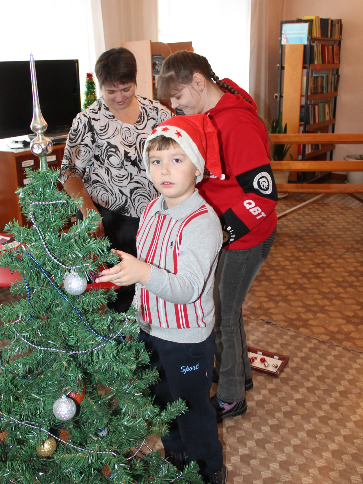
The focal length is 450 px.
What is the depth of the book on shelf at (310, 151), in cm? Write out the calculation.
Opposite edges: (297, 149), (321, 149)
Real span ≈ 30.0 cm
Apparent span = 321 − 297 = 24 px
Distance = focal length × real span / apparent span = 450 × 30.0 / 24 = 562.5 cm
